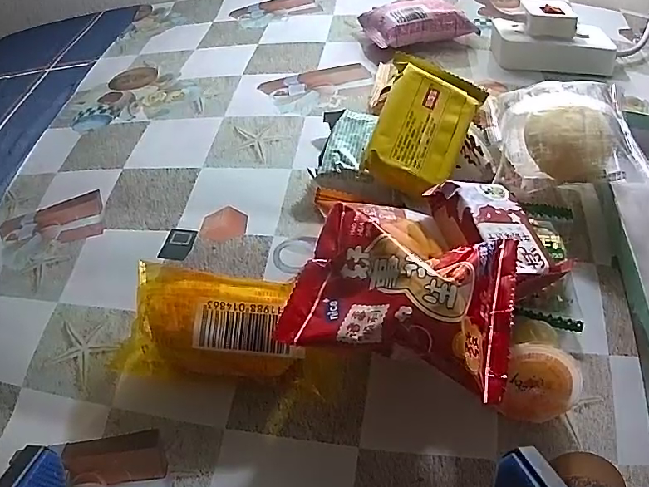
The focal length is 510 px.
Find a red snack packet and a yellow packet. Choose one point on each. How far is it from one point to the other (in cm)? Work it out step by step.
Red snack packet: at (383, 282), depth ≈ 19.4 cm
Yellow packet: at (429, 110), depth ≈ 27.1 cm
Gap in the image plane ≈ 11.4 cm
Depth gap = 27.1 − 19.4 = 7.7 cm
Distance = √(gap in the image plane² + depth gap²) = √(11.4² + 7.7²) = 13.8 cm
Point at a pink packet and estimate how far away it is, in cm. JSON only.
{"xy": [401, 23], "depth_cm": 38.3}
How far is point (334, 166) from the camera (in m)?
0.305
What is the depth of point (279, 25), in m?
0.470
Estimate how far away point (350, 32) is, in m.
0.443
